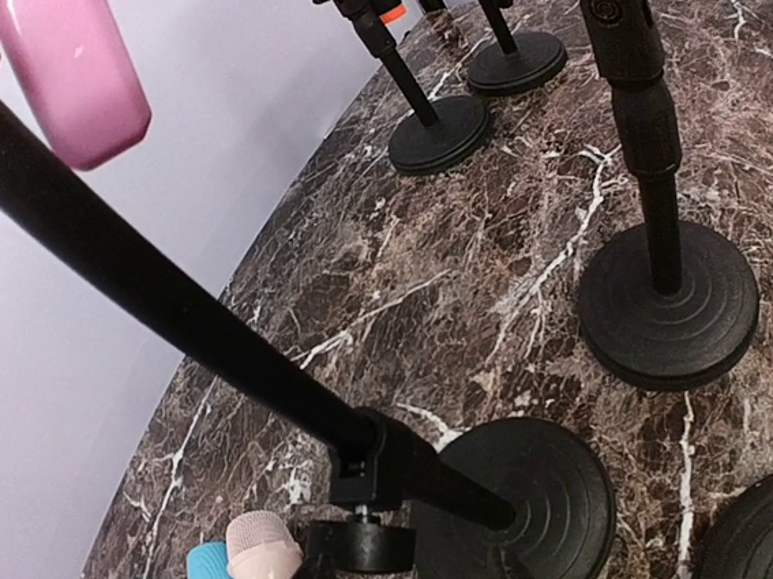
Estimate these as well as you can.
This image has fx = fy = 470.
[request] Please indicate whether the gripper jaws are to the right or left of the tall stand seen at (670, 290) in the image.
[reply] left
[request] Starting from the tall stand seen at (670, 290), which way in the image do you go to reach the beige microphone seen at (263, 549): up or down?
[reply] down
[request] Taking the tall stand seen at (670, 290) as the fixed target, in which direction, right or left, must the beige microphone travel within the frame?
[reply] right
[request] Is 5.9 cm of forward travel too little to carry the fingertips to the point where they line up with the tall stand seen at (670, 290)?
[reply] yes
